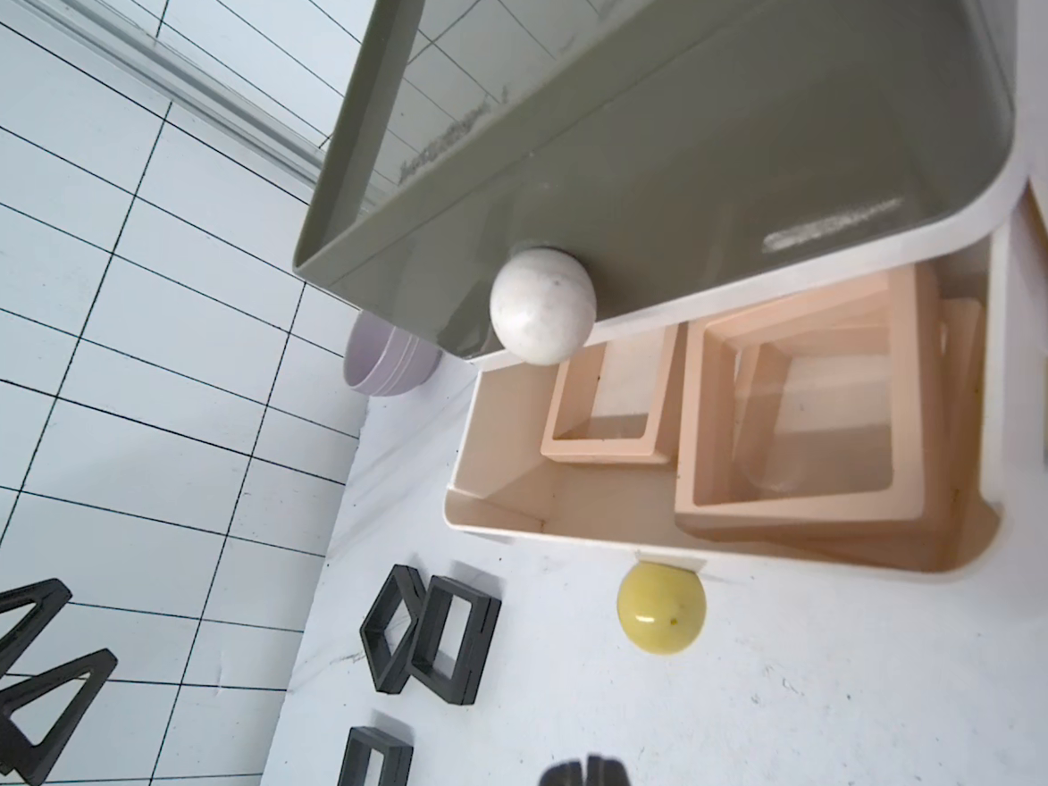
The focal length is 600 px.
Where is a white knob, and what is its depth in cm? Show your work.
Pixel: (544, 291)
Opposite edges: (490, 306), (595, 306)
Apparent size = 595 − 490 = 105 px
True size ≈ 2.7 cm
Depth = focal length × true size / apparent size = 600 × 2.7 / 105 = 15.4 cm
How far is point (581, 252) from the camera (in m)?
0.156
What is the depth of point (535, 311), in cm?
15.2
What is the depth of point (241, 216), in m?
0.638
